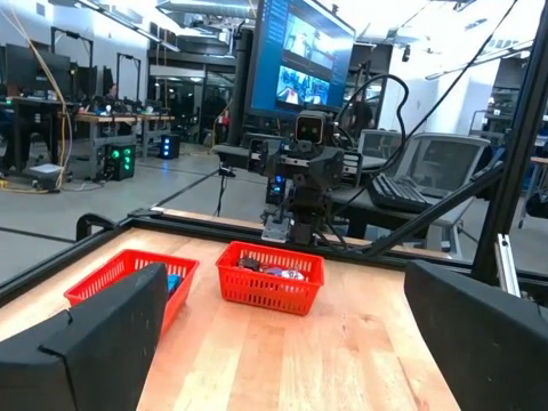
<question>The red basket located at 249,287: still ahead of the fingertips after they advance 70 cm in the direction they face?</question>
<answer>nope</answer>
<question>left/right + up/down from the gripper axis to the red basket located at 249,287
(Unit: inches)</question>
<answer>left: 0.5 in, down: 8.9 in</answer>
